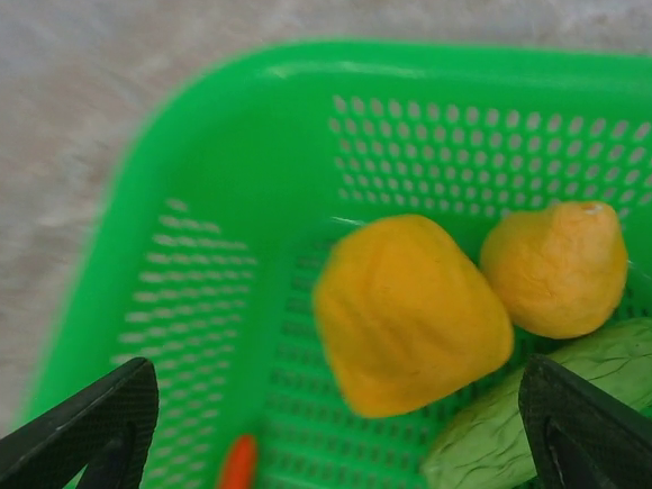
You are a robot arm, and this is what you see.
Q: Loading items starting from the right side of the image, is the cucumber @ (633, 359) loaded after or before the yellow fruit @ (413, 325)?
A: before
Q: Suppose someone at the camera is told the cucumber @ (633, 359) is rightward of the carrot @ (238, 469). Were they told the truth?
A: yes
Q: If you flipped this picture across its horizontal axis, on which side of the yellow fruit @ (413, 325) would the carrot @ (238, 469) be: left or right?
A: left
